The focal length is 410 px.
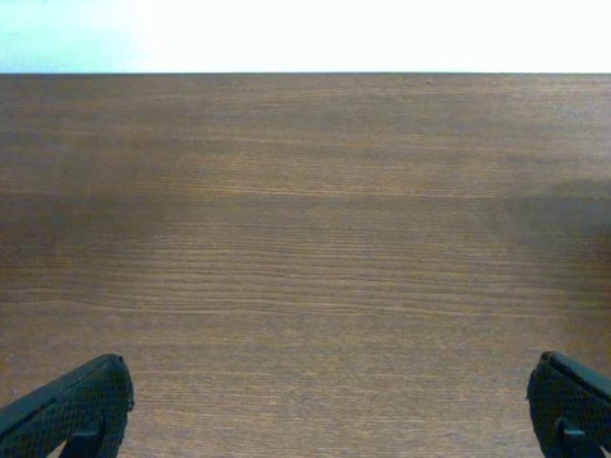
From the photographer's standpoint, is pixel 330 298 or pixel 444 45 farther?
pixel 444 45

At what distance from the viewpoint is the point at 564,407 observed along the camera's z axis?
0.078m

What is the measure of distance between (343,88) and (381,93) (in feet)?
0.130

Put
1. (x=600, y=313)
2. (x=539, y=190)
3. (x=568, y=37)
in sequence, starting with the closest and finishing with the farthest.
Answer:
(x=600, y=313) < (x=539, y=190) < (x=568, y=37)

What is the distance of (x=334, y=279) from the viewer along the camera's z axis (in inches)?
13.06

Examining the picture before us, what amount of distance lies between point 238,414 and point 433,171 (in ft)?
0.840

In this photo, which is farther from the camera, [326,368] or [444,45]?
[444,45]

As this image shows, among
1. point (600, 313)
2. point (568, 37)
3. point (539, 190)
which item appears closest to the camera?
point (600, 313)

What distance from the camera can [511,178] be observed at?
14.03 inches

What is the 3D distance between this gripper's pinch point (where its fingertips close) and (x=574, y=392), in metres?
0.049

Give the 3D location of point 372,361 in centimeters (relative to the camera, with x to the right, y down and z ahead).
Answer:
(4.9, 9.8, 30.0)

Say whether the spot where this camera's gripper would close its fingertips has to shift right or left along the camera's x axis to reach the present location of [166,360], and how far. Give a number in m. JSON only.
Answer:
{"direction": "left", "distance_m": 0.110}

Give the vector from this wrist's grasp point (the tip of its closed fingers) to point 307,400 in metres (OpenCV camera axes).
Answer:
(-0.005, 0.088, 0.199)

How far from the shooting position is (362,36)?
39.7 centimetres

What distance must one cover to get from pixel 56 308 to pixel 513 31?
18.56 inches

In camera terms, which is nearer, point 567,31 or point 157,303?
point 157,303

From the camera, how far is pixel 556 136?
0.372 m

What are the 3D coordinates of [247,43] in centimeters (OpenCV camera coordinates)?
(-5.7, -18.4, 41.5)

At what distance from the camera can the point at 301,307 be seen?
32.4 centimetres

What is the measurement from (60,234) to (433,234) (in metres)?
0.323

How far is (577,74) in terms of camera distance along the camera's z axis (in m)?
0.404

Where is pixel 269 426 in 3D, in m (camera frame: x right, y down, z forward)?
(-0.025, 0.137, 0.288)

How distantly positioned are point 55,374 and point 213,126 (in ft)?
0.819

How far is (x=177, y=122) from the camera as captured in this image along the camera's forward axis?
0.422 m

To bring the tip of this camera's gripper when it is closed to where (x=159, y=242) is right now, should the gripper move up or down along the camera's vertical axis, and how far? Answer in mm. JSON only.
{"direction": "up", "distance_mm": 22}

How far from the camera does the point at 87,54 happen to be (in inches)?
17.47

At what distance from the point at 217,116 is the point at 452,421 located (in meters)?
0.342
